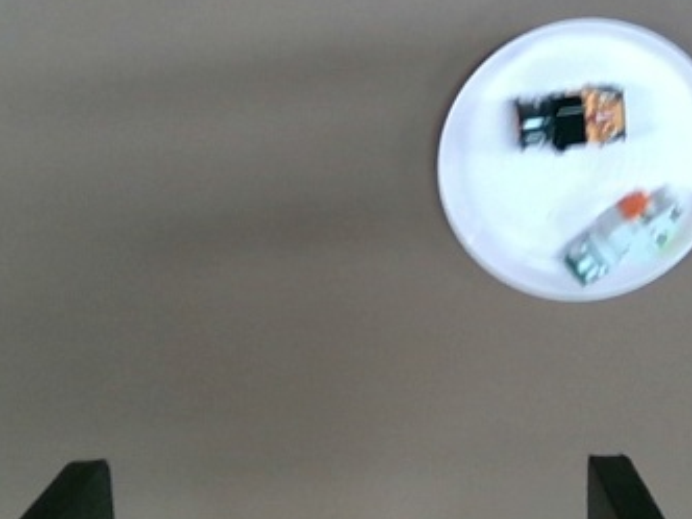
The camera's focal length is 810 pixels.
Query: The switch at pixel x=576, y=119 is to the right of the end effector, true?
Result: yes
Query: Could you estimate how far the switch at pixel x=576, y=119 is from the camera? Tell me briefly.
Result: 50.8 cm.
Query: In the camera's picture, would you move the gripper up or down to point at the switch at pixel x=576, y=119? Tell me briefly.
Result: Up from the camera's view.
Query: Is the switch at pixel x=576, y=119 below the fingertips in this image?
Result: No.
